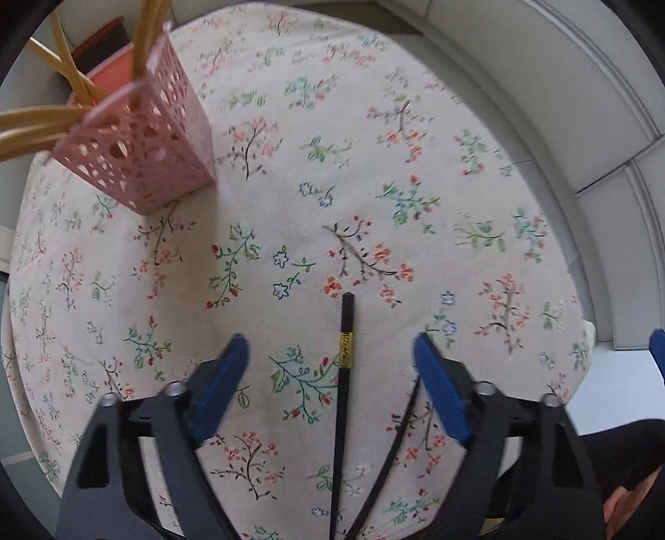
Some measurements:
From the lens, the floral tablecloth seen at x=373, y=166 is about 162 millimetres away.
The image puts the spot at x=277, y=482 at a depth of 121 millimetres.
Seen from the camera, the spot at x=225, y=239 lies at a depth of 148 millimetres.
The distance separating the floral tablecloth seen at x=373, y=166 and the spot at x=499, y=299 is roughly 127 millimetres.
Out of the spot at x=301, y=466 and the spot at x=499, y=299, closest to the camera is the spot at x=301, y=466.
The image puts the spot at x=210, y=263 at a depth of 145 millimetres.
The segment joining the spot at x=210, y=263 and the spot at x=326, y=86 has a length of 171 millimetres.
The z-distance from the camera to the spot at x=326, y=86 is 177 millimetres.
